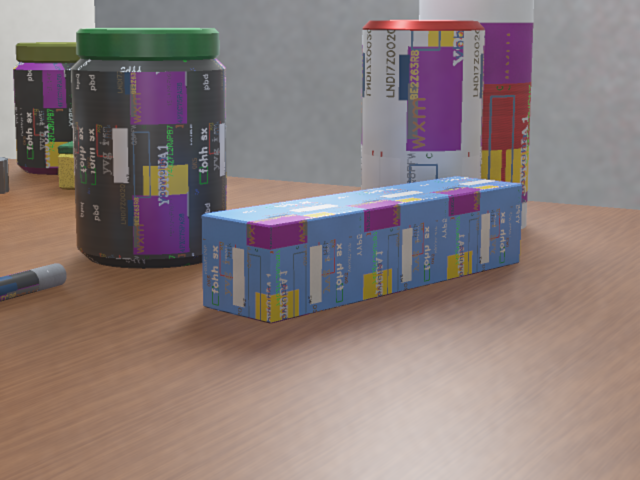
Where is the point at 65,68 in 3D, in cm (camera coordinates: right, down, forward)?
(-19.7, -13.3, 95.1)

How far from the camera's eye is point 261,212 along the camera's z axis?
1.738ft

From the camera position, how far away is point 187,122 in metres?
0.601

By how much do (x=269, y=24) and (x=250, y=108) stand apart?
9.3 centimetres

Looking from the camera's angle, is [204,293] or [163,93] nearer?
[204,293]

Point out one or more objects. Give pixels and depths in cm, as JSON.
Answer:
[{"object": "jar", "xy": [147, 143], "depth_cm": 59.6}]

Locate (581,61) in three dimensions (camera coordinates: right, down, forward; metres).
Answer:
(0.242, -0.165, 1.138)

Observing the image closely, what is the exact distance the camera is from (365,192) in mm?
590

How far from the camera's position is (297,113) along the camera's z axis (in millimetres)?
1298

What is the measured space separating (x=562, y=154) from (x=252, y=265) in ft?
2.323

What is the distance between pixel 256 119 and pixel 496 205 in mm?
742

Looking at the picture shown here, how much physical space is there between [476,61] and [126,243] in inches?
8.15

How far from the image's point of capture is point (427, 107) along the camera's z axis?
0.640 metres

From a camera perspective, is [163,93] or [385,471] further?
[163,93]

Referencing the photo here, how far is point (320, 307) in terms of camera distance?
52.5cm

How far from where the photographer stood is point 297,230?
508 millimetres

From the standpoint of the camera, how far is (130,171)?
0.599m

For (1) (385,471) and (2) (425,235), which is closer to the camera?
(1) (385,471)
